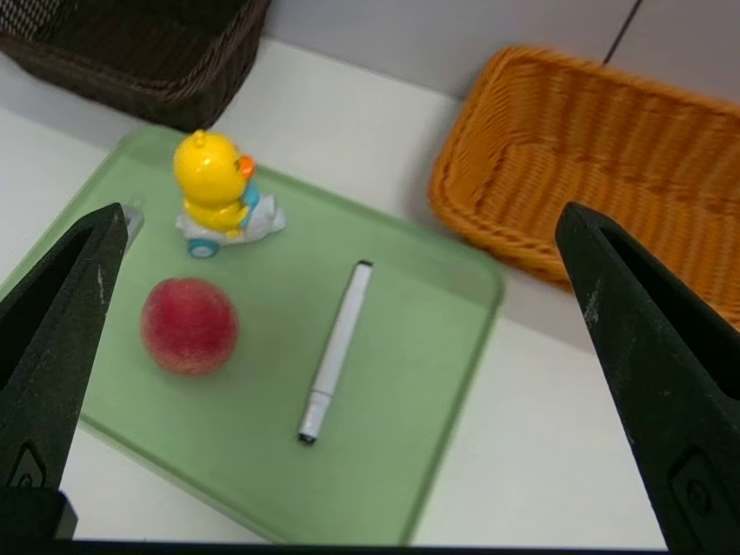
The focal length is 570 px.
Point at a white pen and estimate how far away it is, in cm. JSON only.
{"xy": [338, 344], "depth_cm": 43.3}
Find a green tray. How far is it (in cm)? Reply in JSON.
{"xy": [338, 491], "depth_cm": 39.5}
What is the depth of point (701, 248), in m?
0.460
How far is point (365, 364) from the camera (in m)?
0.438
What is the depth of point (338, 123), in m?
0.565
